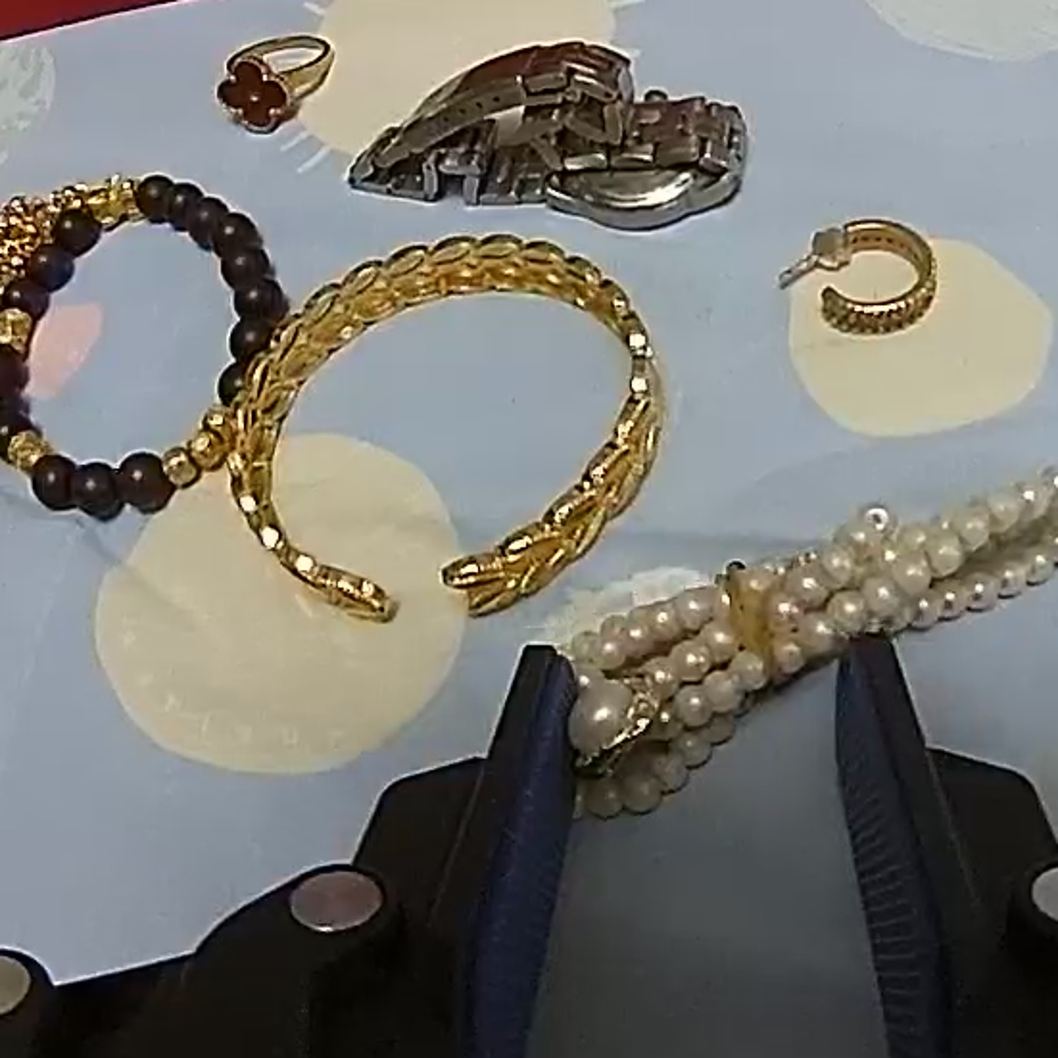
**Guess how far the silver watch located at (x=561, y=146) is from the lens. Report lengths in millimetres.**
Around 173 millimetres

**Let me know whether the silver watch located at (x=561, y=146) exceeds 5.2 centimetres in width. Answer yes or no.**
No

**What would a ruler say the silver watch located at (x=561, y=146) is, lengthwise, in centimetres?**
Around 5.1 centimetres

